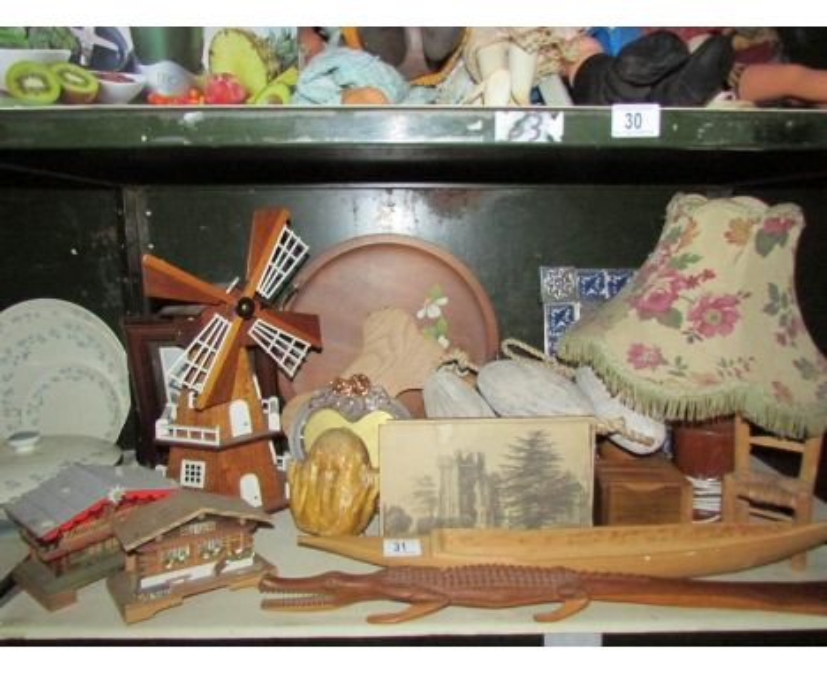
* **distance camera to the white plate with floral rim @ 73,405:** 1.129 m.
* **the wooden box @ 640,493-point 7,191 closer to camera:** The wooden box @ 640,493.
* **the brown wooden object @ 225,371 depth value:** 0.937 m.
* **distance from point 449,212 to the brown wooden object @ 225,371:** 0.453 m.
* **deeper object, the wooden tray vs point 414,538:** The wooden tray.
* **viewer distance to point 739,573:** 0.868 m.
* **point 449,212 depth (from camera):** 1.196 m.
